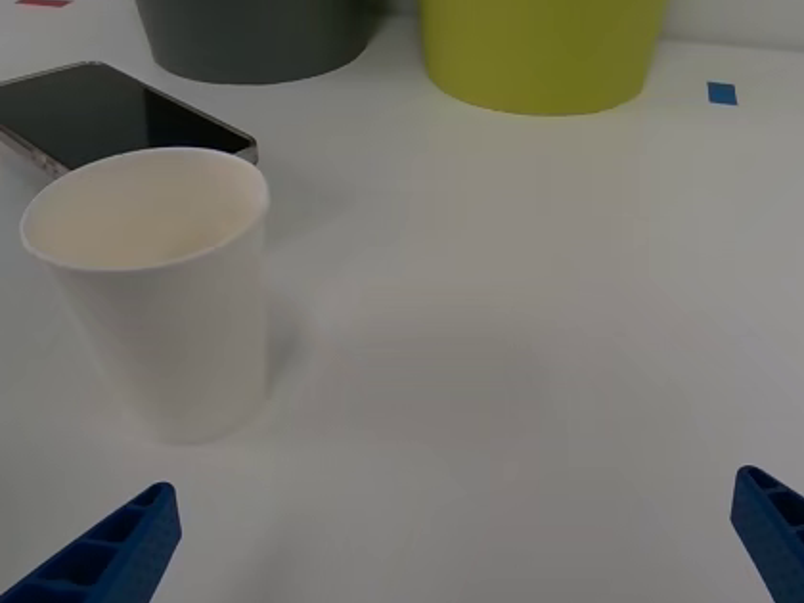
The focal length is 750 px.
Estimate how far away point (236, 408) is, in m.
0.261
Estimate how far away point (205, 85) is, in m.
0.506
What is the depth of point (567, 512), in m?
0.243
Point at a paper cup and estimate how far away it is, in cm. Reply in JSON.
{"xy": [167, 274], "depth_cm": 20.7}
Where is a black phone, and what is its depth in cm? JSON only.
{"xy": [58, 121], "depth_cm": 37.4}
